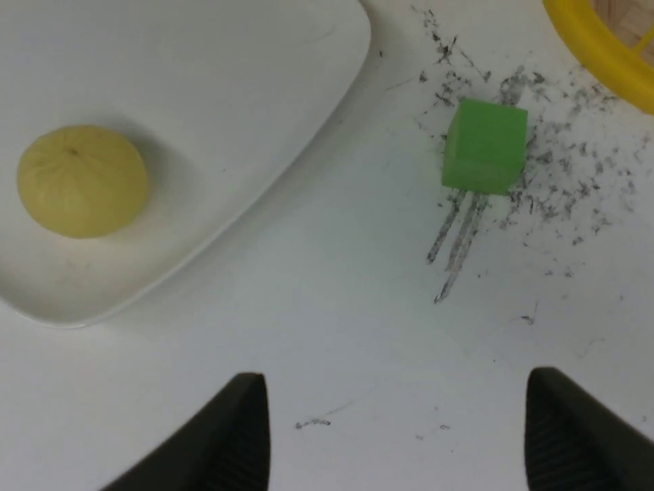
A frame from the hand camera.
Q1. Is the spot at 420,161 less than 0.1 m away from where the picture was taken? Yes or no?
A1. no

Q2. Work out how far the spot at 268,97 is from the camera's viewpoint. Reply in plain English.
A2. The camera is 0.343 m from the spot at 268,97.

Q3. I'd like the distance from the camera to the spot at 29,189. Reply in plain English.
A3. I'd say 0.285 m.

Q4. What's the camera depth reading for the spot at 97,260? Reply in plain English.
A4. The camera is 0.312 m from the spot at 97,260.

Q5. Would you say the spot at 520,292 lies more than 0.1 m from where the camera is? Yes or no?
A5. yes

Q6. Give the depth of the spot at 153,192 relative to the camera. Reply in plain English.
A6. It's about 0.325 m away.

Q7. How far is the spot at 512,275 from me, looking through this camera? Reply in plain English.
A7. Maybe 0.321 m.

